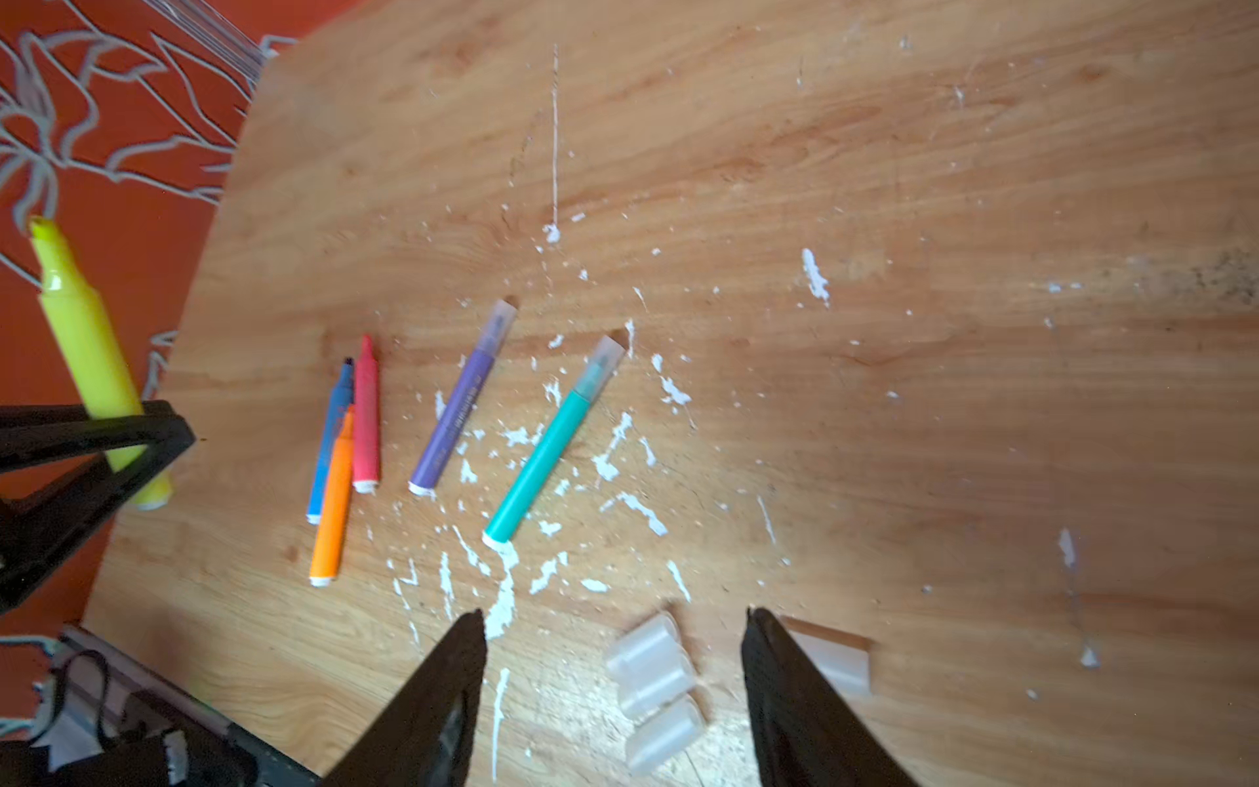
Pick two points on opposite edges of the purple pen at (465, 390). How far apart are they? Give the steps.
Physical size ≈ 13.3 cm
Opposite edges: (418, 494), (506, 302)
Apparent size = √((506 - 418)² + (494 - 302)²) = 211 px
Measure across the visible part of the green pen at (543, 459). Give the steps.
Physical size ≈ 13.0 cm
Opposite edges: (493, 541), (616, 341)
Apparent size = √((616 - 493)² + (541 - 341)²) = 235 px
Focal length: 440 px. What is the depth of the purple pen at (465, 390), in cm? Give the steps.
Depth = focal length × physical size / apparent size = 440 × 13.3 / 211 = 27.7 cm
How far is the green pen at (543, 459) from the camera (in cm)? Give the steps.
Depth = focal length × physical size / apparent size = 440 × 13.0 / 235 = 24.3 cm
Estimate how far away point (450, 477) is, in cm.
29.7
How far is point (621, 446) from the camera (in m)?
0.247
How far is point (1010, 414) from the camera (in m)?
0.176
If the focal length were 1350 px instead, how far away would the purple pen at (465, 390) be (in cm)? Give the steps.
Depth = focal length × physical size / apparent size = 1350 × 13.3 / 211 = 85.1 cm
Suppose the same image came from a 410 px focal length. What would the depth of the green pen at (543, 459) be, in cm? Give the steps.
Depth = focal length × physical size / apparent size = 410 × 13.0 / 235 = 22.7 cm
